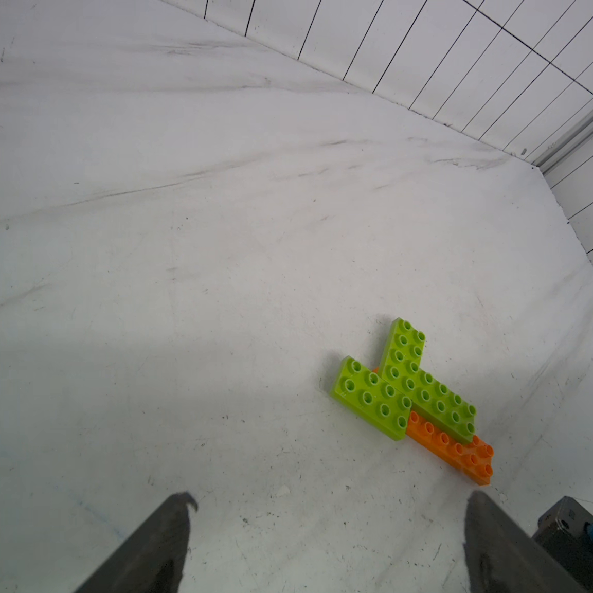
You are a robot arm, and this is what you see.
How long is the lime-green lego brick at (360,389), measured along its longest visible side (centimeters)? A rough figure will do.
End to end, the lime-green lego brick at (360,389) spans about 6 cm.
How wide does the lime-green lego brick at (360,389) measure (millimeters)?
The span of the lime-green lego brick at (360,389) from edge to edge is 33 mm.
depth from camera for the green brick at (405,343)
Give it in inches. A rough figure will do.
Seen from the camera, the green brick at (405,343) lies at a depth of 11 in.
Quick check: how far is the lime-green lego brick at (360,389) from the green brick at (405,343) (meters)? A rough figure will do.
The lime-green lego brick at (360,389) and the green brick at (405,343) sit about 0.06 m from each other.
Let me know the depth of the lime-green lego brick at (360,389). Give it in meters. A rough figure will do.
The range from the camera to the lime-green lego brick at (360,389) is 0.25 m.
